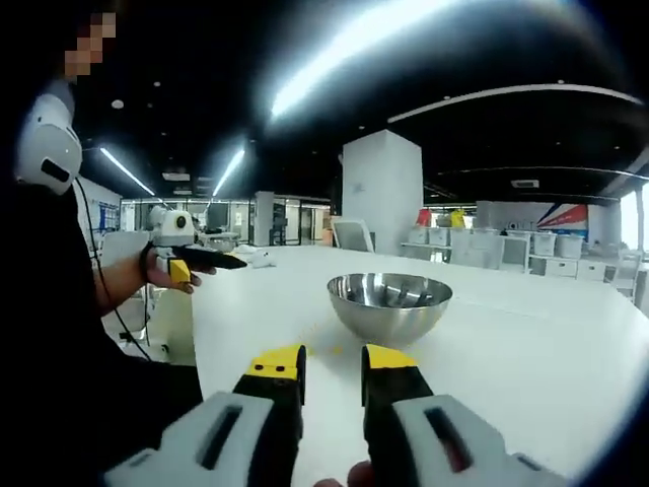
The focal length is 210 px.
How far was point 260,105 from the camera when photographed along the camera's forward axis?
2589mm

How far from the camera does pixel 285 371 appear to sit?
0.08 metres

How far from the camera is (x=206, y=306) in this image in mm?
406

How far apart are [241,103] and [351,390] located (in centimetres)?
352.3

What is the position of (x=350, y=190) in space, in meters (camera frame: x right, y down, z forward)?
(0.266, -0.982, 3.772)

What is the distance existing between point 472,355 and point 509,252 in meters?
2.02

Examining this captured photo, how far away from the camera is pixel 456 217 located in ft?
7.77

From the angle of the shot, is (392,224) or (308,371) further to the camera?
(392,224)

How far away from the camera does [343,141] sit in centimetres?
395.4

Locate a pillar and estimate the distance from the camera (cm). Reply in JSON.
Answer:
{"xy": [380, 193], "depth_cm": 323.9}

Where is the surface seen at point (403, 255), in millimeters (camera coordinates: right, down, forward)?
(1015, 158, 3111)

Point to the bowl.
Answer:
[390, 304]

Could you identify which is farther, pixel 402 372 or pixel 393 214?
pixel 393 214

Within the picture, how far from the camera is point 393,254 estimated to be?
315.8 cm

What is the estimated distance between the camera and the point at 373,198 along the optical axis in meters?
3.36

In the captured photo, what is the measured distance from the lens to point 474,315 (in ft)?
1.26

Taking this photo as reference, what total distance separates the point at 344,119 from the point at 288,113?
929 millimetres

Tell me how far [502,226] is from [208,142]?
8.88 meters

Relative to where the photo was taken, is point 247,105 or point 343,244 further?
point 247,105
